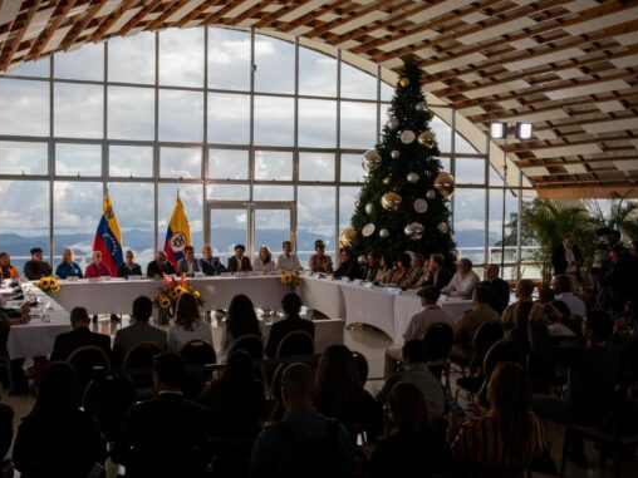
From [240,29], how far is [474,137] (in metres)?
6.19

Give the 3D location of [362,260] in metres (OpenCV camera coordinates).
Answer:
(0.72, 0.36, 13.27)

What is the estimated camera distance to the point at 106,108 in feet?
52.9

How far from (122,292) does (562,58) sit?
831 cm

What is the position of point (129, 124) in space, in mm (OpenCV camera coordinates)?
(-3867, -2338, 16344)

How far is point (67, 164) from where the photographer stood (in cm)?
1586

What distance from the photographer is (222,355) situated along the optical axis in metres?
6.98

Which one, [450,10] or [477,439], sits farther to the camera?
[450,10]

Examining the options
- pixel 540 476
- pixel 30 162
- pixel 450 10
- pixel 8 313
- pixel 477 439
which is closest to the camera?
pixel 477 439

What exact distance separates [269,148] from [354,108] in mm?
2277

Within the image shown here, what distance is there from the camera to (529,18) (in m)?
12.5

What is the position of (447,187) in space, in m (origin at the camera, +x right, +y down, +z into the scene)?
(2.10, -0.84, 13.00)

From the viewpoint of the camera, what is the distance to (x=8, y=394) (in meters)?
7.71

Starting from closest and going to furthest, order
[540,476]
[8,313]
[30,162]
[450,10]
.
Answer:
[540,476] < [8,313] < [450,10] < [30,162]

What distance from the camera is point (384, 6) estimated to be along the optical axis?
1376cm

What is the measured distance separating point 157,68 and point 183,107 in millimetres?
943

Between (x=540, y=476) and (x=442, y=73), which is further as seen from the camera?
(x=442, y=73)

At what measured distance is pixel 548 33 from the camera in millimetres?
13283

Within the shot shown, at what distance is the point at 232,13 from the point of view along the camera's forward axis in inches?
594

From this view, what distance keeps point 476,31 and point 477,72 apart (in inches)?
86.5

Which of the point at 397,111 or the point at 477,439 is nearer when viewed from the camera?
the point at 477,439

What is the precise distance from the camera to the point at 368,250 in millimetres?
13915

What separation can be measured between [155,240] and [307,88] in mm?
4743
